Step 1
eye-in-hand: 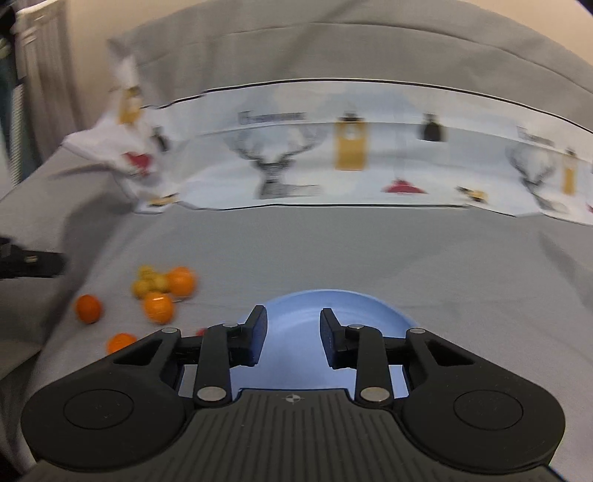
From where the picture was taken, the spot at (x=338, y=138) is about 20.4 in away.
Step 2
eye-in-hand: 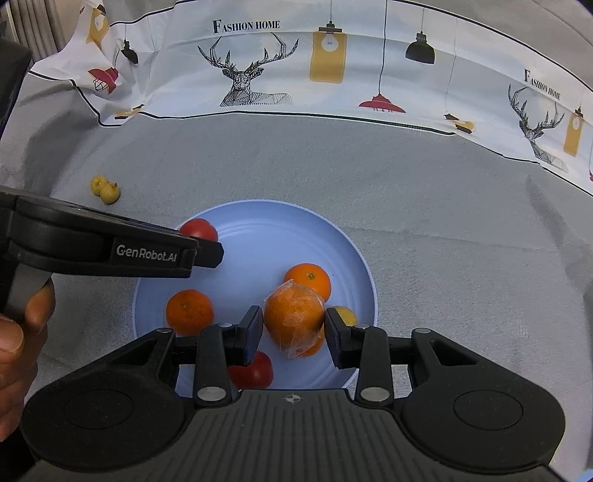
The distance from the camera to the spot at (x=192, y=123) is 15.3 in.
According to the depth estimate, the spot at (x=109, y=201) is 11.4 in from the camera.
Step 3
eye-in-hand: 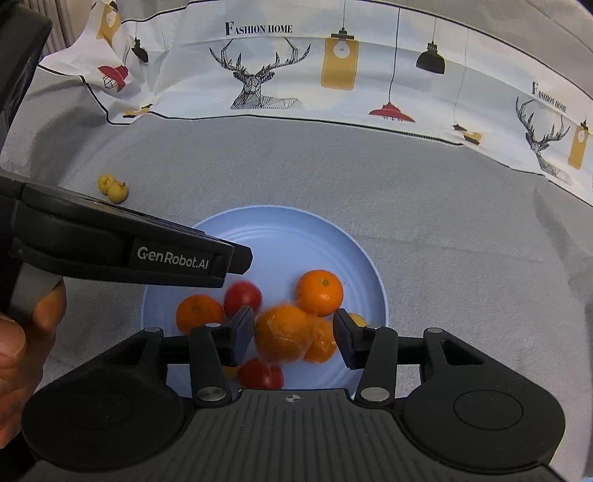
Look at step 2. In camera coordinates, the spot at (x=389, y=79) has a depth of 16.4 in.
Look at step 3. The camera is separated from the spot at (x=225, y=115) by 15.9 in.
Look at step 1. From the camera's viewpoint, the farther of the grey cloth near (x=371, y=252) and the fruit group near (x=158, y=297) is the grey cloth.
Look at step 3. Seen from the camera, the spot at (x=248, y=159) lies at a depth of 13.4 in.
